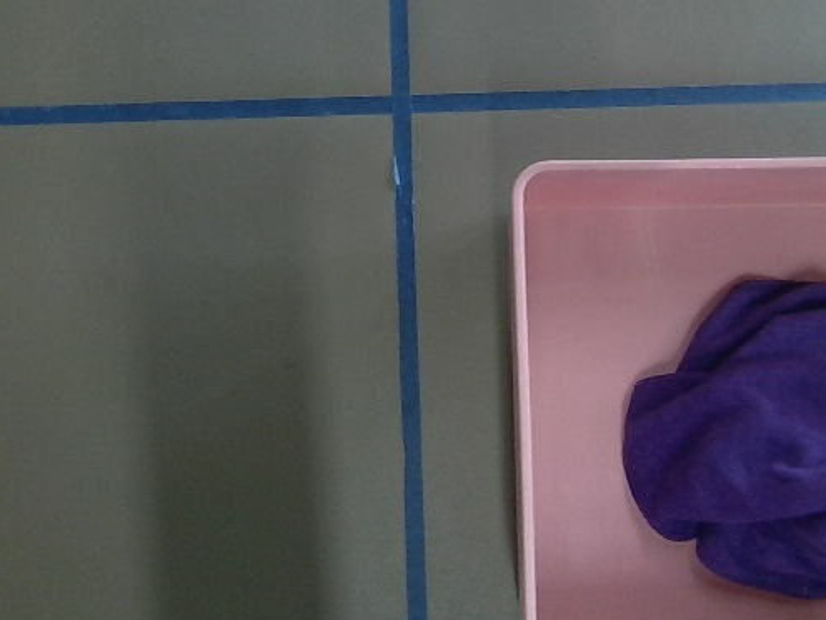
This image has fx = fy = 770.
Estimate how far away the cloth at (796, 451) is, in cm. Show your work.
Actual size: about 15.8 cm
Edges: (796, 282), (796, 595)
Size in the image = 595 - 282 = 313 px
Distance from the camera = focal length * actual size / size in the image = 770 * 15.8 / 313 = 38.9 cm
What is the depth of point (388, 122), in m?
0.42
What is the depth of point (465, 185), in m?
0.42
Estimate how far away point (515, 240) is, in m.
0.32
